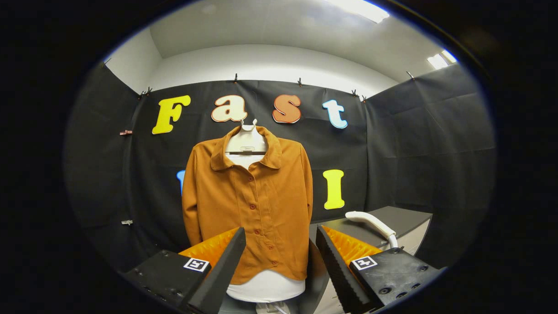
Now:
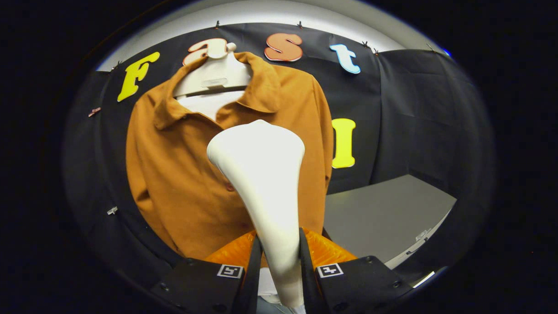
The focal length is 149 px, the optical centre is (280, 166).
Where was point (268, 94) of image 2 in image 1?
[275, 158]
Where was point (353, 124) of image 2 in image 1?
[342, 173]
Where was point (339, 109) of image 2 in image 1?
[330, 162]
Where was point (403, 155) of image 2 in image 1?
[389, 193]
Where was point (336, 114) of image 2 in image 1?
[328, 166]
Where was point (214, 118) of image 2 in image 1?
[247, 169]
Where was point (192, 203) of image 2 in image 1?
[227, 215]
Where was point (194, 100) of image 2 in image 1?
[235, 157]
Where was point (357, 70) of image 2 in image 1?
[344, 124]
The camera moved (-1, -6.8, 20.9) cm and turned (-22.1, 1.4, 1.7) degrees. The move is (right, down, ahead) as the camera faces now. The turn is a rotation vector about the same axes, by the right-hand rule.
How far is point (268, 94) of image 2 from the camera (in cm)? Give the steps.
In image 1: (275, 158)
Lens distortion: too large to triangulate
Estimated depth ≈ 21.5 cm
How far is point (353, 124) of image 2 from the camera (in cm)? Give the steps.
In image 1: (342, 173)
Lens distortion: too large to triangulate
Estimated depth ≈ 79.0 cm
